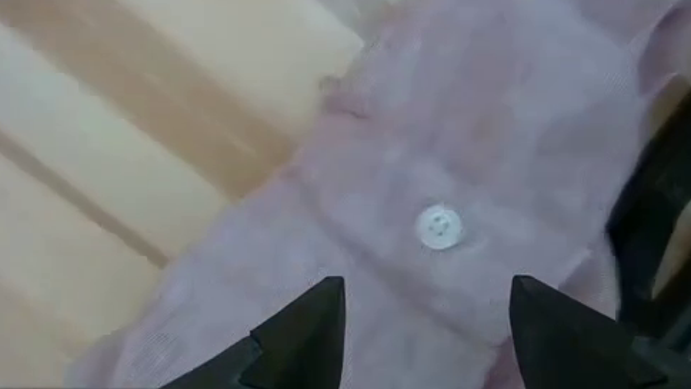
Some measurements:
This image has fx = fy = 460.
[request] Where along the depth axis is the small white button at (439, 226), counting from the camera?
[reply] It's roughly 20.4 cm from the lens.
[request] distance camera the surface at (550, 63)
[reply] I'd say 20.1 cm.
[request] In this picture, how far from the camera is the surface at (396, 148)?
[reply] Depth: 20.5 cm.
[request] Checking: how far is the surface at (524, 150) from my camera right now?
[reply] Looks like 20.3 cm.
[request] The surface at (3, 25) — depth?
[reply] I'd estimate 20.6 cm.
[request] distance camera the surface at (343, 192)
[reply] About 20.5 cm from the camera.
[request] Give me the range from the camera to the surface at (56, 179).
[reply] I'd say 21.2 cm.
[request] What depth would a depth sensor at the camera report for the surface at (337, 86)?
[reply] About 21.4 cm.
